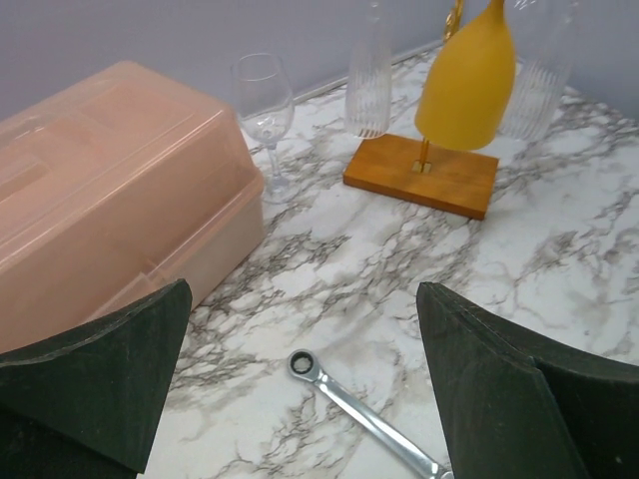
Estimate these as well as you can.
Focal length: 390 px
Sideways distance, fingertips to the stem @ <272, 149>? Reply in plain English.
Approximately 6.4 cm to the left.

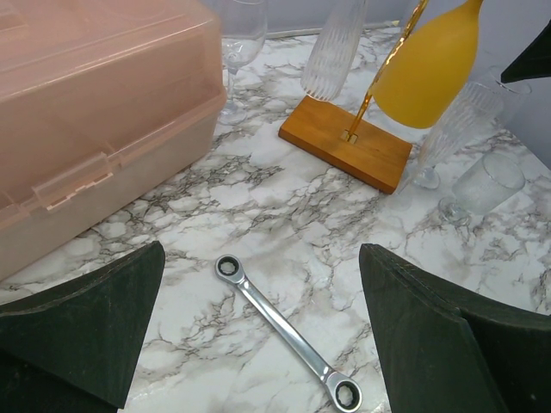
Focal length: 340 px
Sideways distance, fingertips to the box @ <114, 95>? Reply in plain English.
Approximately 14.3 cm to the left.

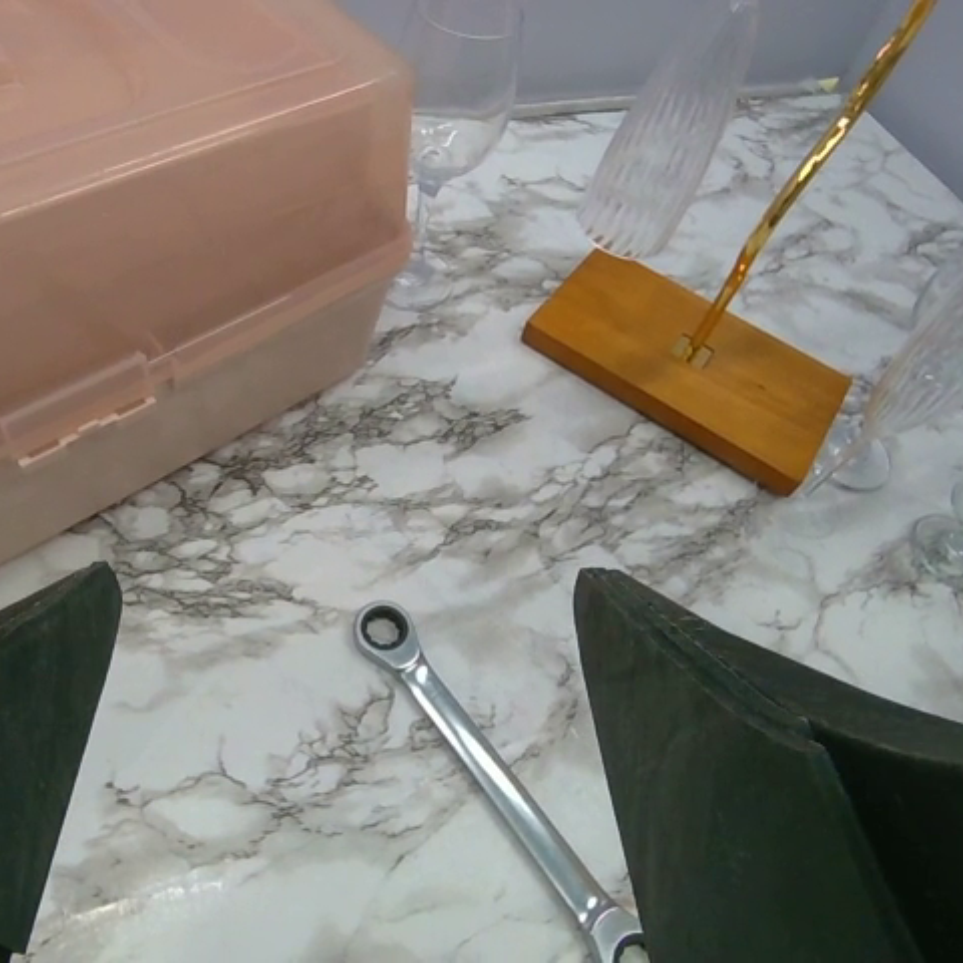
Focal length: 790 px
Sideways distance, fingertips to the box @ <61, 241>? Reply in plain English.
Approximately 11.9 cm to the left.

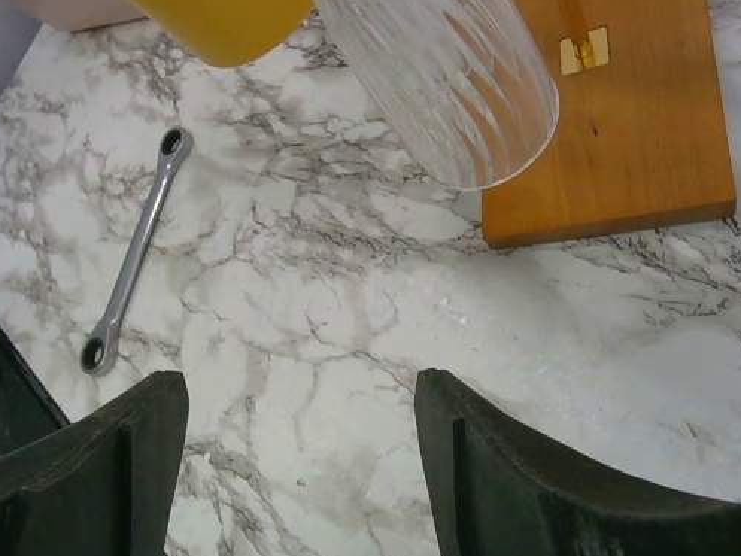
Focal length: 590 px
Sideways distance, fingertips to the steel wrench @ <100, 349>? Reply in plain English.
Approximately 19.0 cm to the left.

